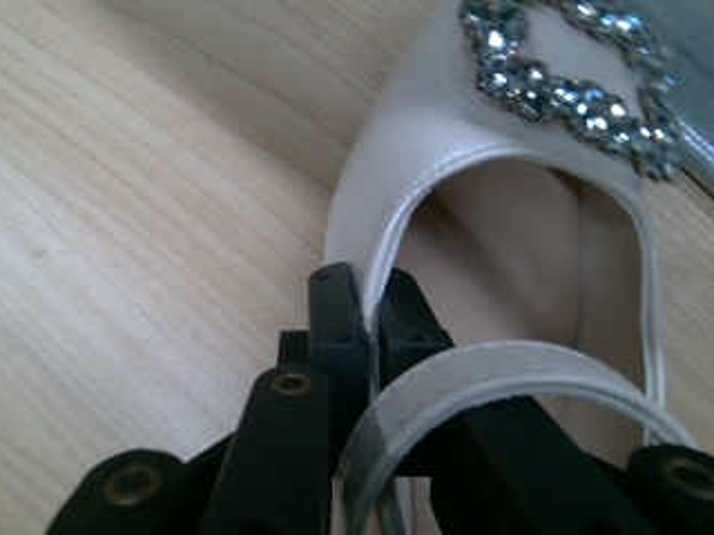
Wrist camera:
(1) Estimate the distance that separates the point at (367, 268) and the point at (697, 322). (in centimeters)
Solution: Roughly 12.0 cm in a straight line.
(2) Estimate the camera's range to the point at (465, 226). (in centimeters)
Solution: 13.4 cm from the camera.
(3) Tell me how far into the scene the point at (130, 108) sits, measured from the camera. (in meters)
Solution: 0.134 m from the camera.
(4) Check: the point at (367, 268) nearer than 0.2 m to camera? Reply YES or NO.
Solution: YES.
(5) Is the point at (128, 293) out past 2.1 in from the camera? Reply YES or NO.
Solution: YES.
